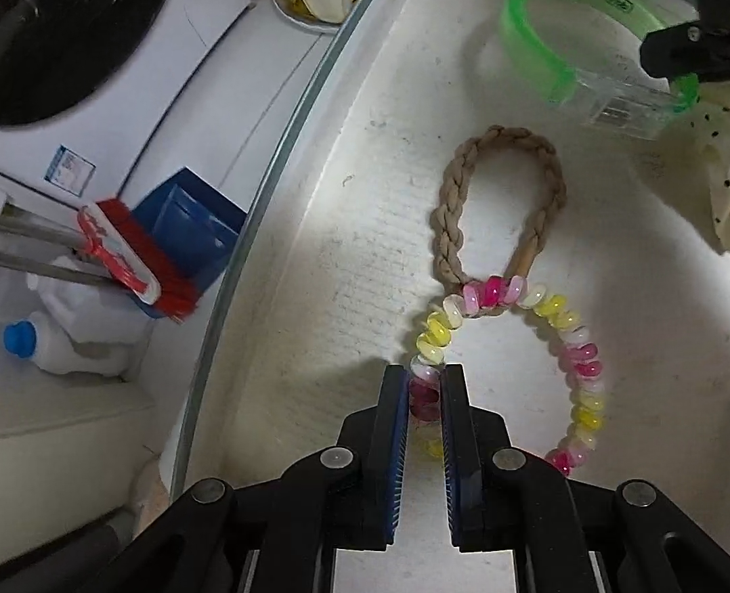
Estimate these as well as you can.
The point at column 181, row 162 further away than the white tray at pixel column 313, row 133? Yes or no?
Yes.
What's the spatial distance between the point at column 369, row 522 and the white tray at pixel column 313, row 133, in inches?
4.3 inches.
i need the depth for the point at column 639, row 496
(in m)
0.056 metres.
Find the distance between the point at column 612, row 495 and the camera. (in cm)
6.4 centimetres.
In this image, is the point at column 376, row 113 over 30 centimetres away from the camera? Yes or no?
No.
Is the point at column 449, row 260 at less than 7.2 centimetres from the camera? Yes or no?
No.
